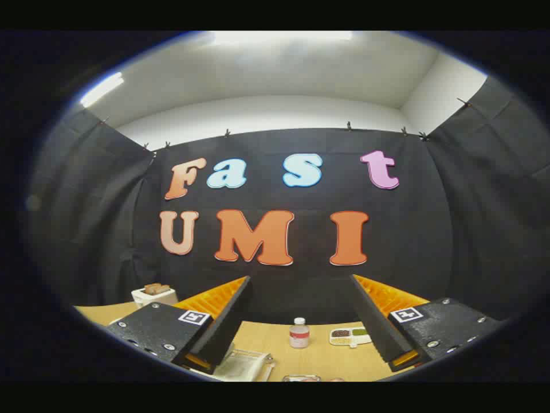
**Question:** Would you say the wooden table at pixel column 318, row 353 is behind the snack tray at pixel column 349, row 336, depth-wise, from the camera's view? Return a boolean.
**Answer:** false

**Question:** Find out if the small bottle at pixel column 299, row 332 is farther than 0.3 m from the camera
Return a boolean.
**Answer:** true

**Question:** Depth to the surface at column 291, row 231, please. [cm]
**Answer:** Estimated at 80.8 cm.

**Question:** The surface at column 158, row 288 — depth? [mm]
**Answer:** 628 mm, roughly.

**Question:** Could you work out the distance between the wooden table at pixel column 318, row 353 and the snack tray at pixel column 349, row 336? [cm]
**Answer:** Estimated: 15.3 cm.

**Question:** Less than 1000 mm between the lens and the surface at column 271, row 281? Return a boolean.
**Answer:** true

